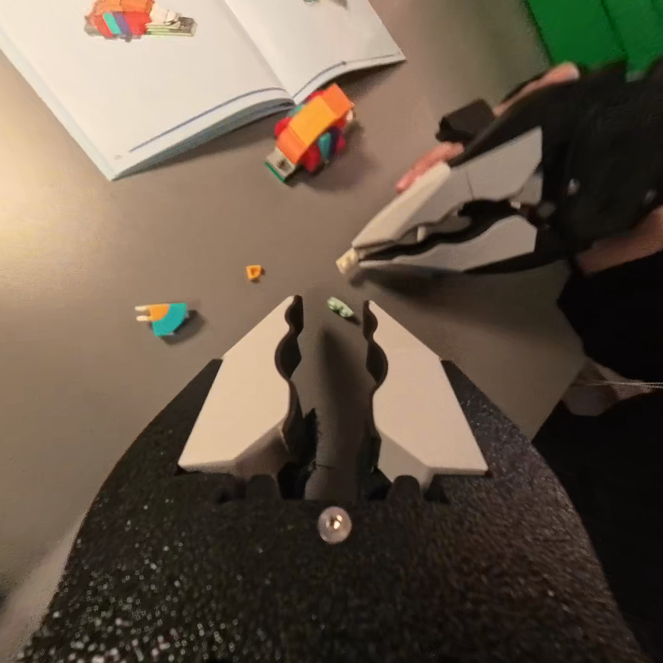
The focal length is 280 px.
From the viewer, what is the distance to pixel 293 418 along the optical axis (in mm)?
74

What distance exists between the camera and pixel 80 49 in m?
0.144

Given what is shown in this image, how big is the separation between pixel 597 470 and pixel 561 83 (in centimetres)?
24.4

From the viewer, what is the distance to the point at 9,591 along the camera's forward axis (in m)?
0.113

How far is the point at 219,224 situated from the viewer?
0.163m

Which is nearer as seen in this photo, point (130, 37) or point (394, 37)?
point (130, 37)

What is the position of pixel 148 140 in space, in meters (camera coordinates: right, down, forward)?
(-0.099, -0.103, 0.150)

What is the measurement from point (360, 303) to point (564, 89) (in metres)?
0.136

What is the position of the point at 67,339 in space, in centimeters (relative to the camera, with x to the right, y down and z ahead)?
(-12.4, 0.4, 13.1)

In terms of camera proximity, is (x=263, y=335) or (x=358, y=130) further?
(x=358, y=130)

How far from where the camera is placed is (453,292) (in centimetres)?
21.9

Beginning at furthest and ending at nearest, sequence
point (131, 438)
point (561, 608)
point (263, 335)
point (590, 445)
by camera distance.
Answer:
point (590, 445)
point (131, 438)
point (263, 335)
point (561, 608)

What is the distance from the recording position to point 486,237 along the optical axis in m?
0.159

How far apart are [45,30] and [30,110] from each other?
4.3 centimetres

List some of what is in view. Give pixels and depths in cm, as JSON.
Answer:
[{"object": "open instruction booklet", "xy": [179, 71], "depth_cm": 15.5}, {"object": "colourful brick build", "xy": [312, 132], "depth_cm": 16.4}, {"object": "cream plate", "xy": [346, 263], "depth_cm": 17.2}]

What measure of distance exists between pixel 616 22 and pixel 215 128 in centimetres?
39.7

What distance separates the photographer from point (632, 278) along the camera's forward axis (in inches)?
8.89

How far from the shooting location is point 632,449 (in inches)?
8.11
